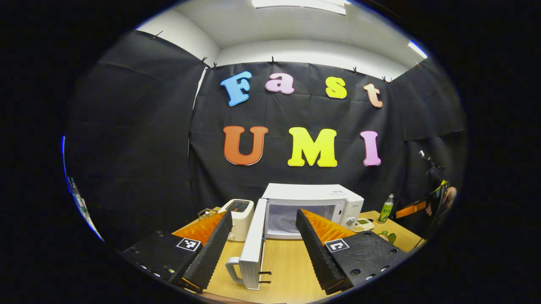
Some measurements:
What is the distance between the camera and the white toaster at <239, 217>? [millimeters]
428
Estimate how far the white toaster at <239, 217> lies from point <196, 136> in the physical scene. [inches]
28.8
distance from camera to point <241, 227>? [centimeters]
42.6
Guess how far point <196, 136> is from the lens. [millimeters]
873
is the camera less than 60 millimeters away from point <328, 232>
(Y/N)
N
